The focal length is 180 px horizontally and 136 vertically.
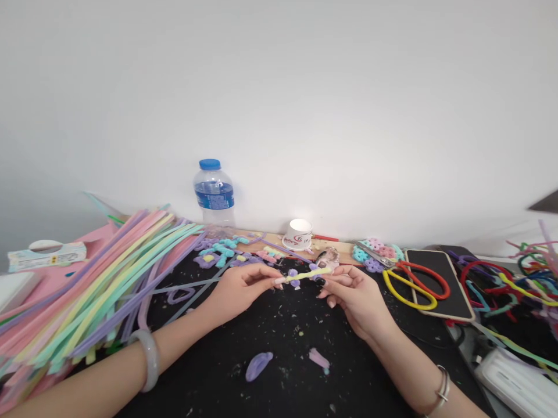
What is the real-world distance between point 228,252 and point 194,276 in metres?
0.076

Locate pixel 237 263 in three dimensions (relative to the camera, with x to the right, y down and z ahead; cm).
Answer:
(-8.0, 14.2, 36.6)

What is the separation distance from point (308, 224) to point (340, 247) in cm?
12.2

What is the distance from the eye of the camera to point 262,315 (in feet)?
0.942

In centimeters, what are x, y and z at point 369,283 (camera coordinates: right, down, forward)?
(13.6, 14.9, 26.3)

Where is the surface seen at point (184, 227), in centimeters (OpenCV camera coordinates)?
(-20.8, 5.5, 43.1)

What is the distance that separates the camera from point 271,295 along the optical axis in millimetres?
315

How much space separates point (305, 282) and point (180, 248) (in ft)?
0.878

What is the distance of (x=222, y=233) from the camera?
45.4 cm

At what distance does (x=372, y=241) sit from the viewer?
16.87 inches

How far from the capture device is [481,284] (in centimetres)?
32.4

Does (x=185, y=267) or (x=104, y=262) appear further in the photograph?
(x=185, y=267)

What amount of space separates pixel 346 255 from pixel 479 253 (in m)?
0.316

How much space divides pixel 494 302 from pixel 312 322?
1.096 feet

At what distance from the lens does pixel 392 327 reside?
0.706 ft

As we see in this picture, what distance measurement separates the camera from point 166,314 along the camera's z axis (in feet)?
0.937

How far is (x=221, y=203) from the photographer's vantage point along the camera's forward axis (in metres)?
0.344

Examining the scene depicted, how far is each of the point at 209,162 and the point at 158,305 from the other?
30.4 cm

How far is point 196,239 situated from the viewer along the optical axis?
0.418 meters
